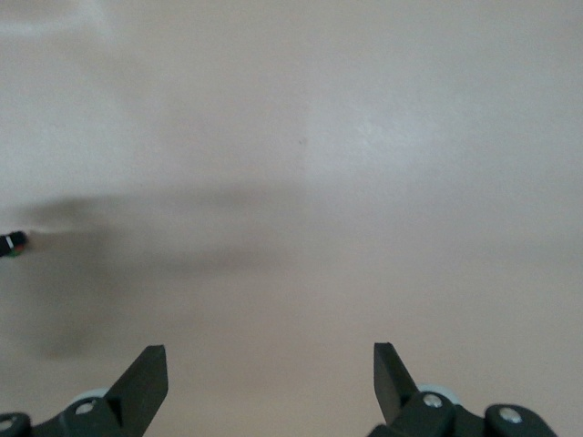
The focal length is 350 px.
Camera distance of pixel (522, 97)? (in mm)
Roughly 487 millimeters.

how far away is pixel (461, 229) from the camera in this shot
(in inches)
Roughly 20.6 inches.

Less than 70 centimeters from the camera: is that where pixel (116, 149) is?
Yes.

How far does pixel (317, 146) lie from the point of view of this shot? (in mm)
Roughly 510 millimeters.

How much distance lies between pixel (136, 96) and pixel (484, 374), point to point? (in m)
Roughly 0.686 meters.

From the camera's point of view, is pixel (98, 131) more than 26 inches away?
No.

